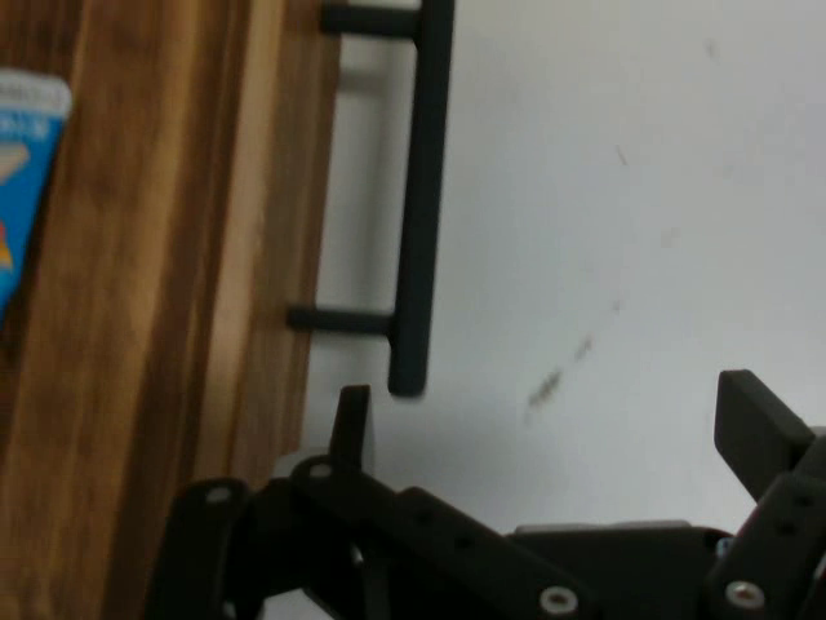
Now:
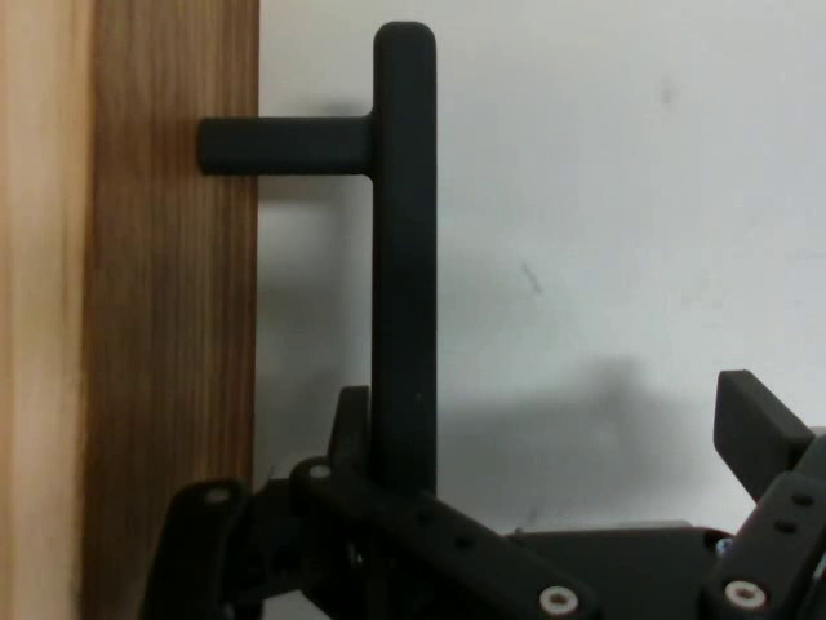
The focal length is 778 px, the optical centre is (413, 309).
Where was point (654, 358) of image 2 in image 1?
[700, 212]
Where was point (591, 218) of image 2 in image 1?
[663, 123]
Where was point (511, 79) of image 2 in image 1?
[616, 35]
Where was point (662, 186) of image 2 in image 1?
[709, 107]
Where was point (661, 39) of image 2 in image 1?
[712, 19]
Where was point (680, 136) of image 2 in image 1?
[722, 77]
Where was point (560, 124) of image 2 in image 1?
[646, 64]
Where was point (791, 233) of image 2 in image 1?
[790, 141]
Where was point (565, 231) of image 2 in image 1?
[646, 130]
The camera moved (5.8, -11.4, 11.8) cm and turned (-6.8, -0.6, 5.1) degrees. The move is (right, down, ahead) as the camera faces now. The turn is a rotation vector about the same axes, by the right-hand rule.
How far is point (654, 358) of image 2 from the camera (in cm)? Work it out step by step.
Match in image 1: (700, 212)
Lens distortion: small
Corrected for the turn = (700, 212) rotated by (6.8, 0.6, -5.1) degrees = (702, 89)
Parallax in y = 89 − 358 = -269 px
Pixels from centre = 89 − 309 = -220 px
Depth = (focal length × move down − pixels from centre × move ahead) ÷ parallax = (778 × (-11.4) − (-220) × 11.8) ÷ (-269) = (-8869.2 − (-2596)) ÷ (-269) = -6273.2 ÷ (-269) = 23.3 cm
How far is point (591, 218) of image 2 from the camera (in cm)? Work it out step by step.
Match in image 1: (663, 123)
Lens distortion: small
Corrected for the turn = (663, 123) rotated by (6.8, 0.6, -5.1) degrees = (659, -2)
Parallax in y = -2 − 218 = -220 px
Pixels from centre = -2 − 309 = -311 px
Depth = (focal length × move down − pixels from centre × move ahead) ÷ parallax = (778 × (-11.4) − (-311) × 11.8) ÷ (-220) = (-8869.2 − (-3669.8)) ÷ (-220) = -5199.4 ÷ (-220) = 23.6 cm
